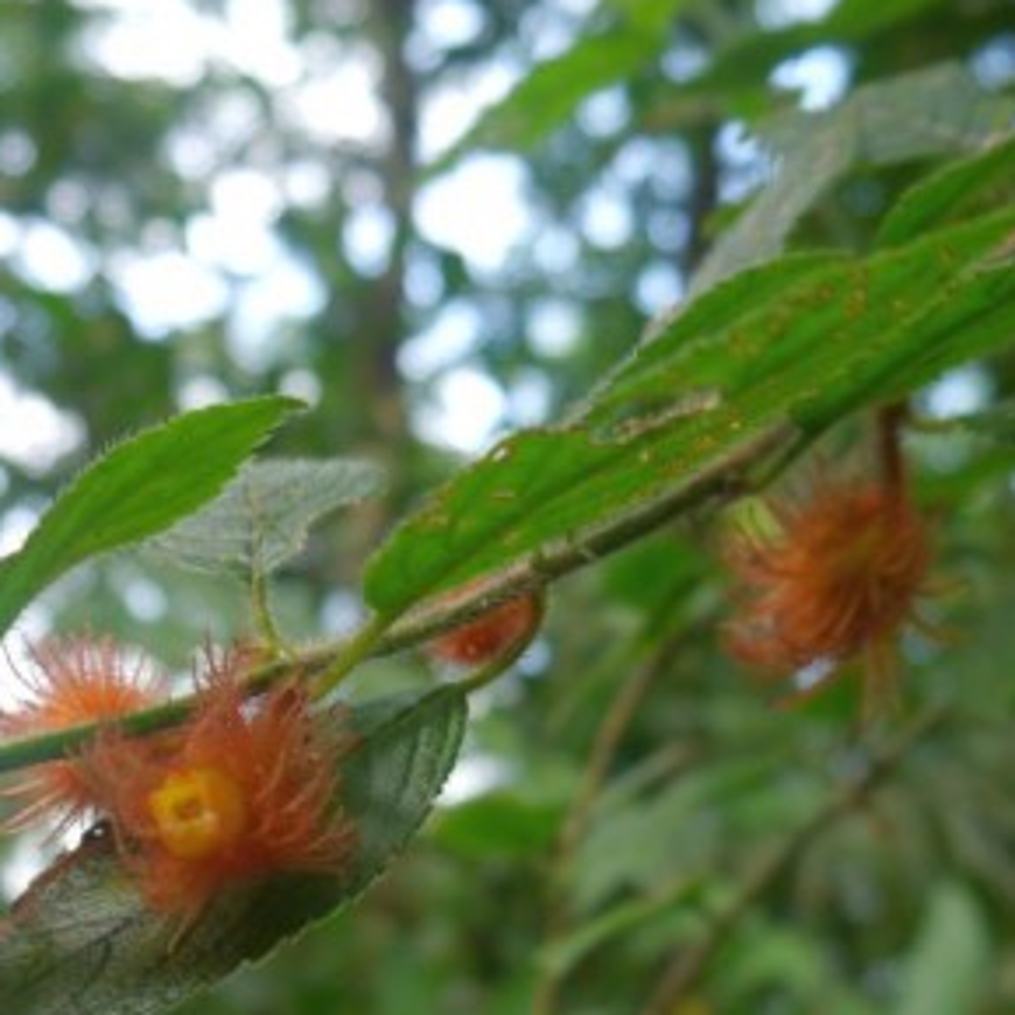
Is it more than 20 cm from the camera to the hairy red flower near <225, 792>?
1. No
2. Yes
2. Yes

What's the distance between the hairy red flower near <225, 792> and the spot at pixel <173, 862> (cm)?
0.9 cm

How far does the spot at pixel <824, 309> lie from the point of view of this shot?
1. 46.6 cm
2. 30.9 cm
2. 30.9 cm

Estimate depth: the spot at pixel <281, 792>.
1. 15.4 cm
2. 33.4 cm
2. 33.4 cm

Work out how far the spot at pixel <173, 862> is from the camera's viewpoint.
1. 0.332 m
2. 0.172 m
1. 0.332 m

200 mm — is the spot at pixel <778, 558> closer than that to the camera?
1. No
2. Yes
1. No

